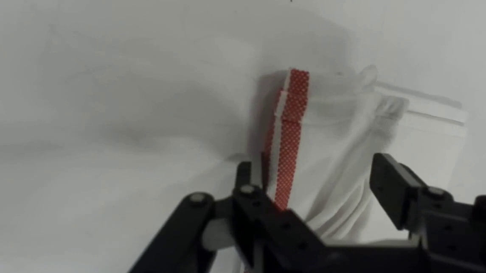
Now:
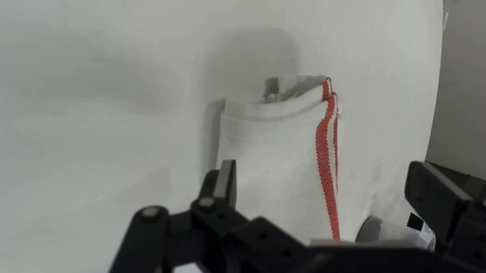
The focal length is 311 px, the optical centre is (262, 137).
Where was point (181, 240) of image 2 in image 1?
on the gripper
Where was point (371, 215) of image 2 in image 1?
hidden
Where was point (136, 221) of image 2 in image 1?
on the gripper
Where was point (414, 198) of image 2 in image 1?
on the gripper
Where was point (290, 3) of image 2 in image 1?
[390, 26]
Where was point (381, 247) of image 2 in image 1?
on the gripper
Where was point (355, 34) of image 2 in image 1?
[451, 67]
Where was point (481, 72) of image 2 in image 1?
out of view
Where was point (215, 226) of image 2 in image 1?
on the gripper
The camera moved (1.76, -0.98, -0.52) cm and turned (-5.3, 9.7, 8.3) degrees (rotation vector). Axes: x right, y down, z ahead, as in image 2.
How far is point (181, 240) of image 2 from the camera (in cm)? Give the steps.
Match in image 1: it moves with the camera, so can't triangulate
Depth by eye ≈ 10.9 cm
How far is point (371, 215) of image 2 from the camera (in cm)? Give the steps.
Match in image 1: hidden, so can't triangulate
Depth by eye ≈ 46.7 cm
